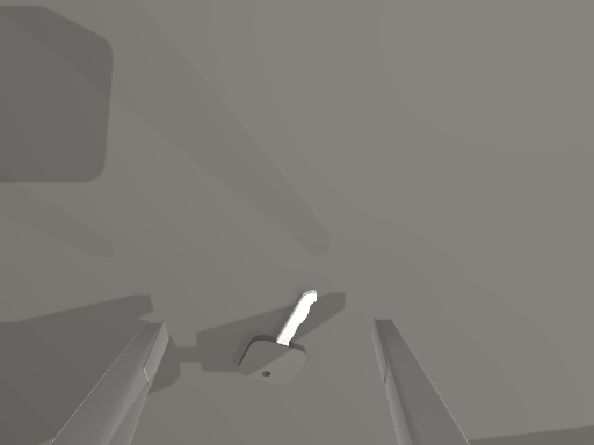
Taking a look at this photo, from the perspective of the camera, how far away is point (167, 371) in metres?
0.179

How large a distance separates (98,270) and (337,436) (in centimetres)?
15.7

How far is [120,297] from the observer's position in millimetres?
153

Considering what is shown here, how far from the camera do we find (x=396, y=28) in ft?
0.333

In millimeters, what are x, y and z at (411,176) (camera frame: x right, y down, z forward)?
(39, -15, 125)

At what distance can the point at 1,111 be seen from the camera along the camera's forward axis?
113 mm

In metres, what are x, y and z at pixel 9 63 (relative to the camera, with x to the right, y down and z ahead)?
(-0.082, -0.045, 0.106)

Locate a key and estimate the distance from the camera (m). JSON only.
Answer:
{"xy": [277, 351], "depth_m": 0.167}

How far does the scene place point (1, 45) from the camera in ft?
0.339

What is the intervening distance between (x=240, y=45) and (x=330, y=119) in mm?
33

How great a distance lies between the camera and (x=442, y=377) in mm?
182

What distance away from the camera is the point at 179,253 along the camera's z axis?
0.464ft

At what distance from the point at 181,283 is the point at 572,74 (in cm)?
15.0

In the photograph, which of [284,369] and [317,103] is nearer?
[317,103]

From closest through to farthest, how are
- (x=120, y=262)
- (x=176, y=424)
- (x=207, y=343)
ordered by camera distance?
(x=120, y=262) → (x=207, y=343) → (x=176, y=424)

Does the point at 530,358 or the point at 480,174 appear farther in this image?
the point at 530,358

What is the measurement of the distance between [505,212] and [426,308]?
51 millimetres

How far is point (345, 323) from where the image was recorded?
162mm
